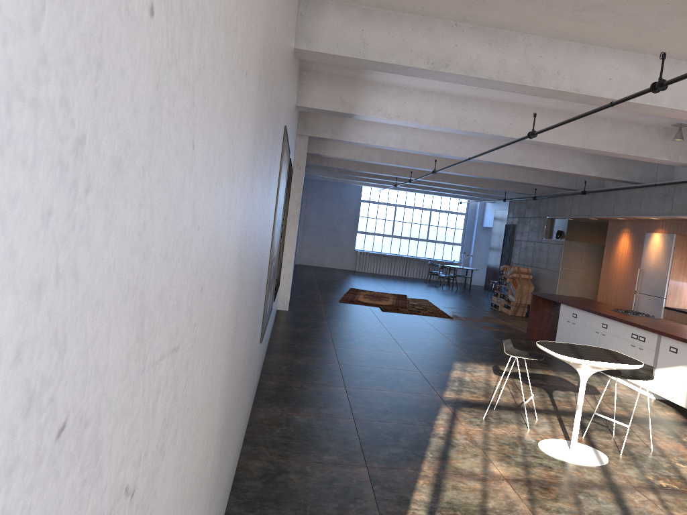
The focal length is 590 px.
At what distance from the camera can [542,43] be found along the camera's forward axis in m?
6.03

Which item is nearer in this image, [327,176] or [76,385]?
[76,385]

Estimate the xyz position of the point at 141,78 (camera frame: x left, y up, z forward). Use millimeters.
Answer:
(324, 275, 848)

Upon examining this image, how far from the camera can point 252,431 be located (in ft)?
16.5

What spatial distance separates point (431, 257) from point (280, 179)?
65.0 ft

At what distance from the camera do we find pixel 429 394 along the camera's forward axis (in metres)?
6.90

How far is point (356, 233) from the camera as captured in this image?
981 inches

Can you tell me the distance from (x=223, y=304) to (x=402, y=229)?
23.2m

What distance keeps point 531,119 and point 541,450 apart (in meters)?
5.44

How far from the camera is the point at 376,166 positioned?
17.4 metres

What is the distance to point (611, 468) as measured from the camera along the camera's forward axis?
5.21m

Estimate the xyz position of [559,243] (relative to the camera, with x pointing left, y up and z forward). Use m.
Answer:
(-4.85, 0.70, 15.09)

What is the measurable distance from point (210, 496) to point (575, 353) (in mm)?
3704

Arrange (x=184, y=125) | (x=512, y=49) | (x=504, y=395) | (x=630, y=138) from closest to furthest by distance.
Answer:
1. (x=184, y=125)
2. (x=512, y=49)
3. (x=504, y=395)
4. (x=630, y=138)

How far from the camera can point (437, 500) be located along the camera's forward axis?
415cm

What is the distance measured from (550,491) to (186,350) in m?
3.85

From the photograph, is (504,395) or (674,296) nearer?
(504,395)

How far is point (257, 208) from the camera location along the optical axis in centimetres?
337

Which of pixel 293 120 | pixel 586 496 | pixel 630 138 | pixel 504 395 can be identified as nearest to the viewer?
pixel 586 496

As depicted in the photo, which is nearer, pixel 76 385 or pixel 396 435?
pixel 76 385

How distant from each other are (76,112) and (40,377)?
0.92 ft

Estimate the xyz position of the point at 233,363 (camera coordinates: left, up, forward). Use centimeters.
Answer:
(68, -47, 299)

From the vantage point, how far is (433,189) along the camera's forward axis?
21548 mm
